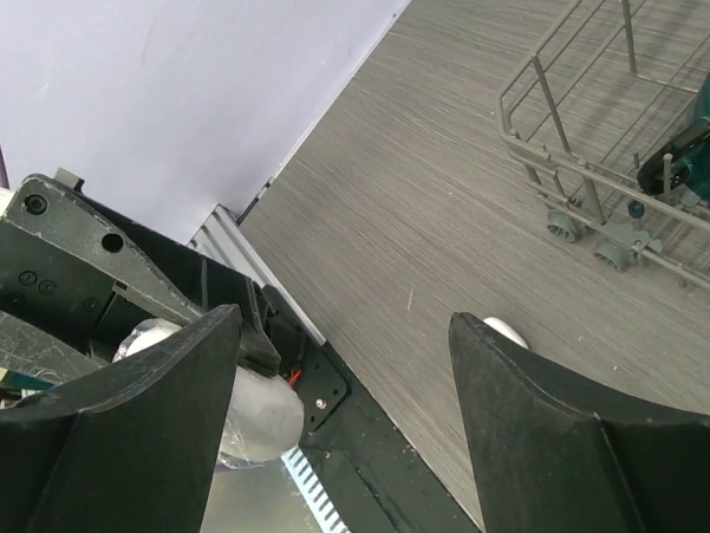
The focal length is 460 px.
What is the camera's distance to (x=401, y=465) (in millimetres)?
433

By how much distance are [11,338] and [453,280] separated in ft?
1.232

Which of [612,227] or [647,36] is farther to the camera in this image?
[647,36]

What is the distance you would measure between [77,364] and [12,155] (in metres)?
0.531

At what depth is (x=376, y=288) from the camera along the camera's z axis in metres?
0.518

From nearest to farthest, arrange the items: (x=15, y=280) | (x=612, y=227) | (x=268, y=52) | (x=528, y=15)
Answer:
1. (x=15, y=280)
2. (x=612, y=227)
3. (x=528, y=15)
4. (x=268, y=52)

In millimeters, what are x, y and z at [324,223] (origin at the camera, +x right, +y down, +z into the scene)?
(-40, -55, 598)

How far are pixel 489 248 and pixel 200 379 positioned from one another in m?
0.388

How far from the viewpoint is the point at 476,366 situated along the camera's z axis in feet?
0.389

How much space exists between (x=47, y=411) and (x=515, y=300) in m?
0.409

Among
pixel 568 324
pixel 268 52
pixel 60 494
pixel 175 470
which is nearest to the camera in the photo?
pixel 60 494

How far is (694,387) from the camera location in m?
0.332

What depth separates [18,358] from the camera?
169mm

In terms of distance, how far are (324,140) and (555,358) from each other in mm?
426

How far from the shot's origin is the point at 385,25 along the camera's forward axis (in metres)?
0.728

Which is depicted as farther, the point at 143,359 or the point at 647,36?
the point at 647,36

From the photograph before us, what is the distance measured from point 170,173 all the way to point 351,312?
363 mm

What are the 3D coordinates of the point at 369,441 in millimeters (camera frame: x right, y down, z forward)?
(14, 174, 459)

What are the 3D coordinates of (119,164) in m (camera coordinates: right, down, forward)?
(-0.325, -0.140, 0.633)

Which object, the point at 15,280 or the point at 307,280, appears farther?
the point at 307,280

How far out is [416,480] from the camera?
0.420 meters

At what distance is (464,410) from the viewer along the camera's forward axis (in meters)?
0.130

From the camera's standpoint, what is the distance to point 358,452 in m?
0.460
